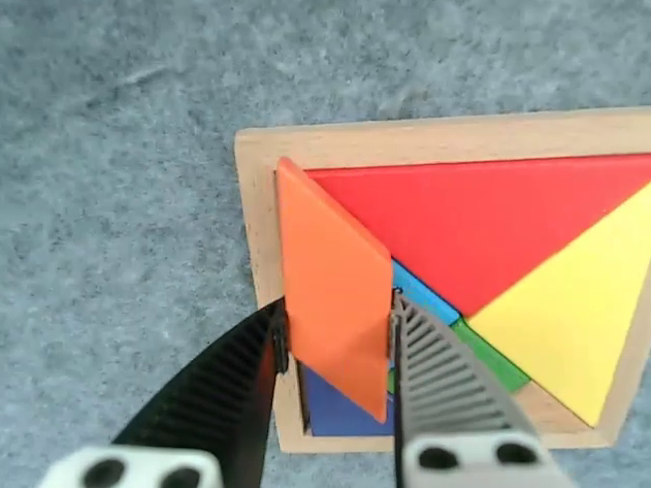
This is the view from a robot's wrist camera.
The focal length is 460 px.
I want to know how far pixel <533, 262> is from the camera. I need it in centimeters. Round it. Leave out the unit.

13

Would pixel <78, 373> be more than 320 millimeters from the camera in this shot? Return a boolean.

False

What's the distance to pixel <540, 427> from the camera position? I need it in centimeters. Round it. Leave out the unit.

16

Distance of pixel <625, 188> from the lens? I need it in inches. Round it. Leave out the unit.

5

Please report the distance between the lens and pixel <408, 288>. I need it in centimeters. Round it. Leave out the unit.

13

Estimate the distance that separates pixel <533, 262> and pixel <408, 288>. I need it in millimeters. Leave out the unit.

35

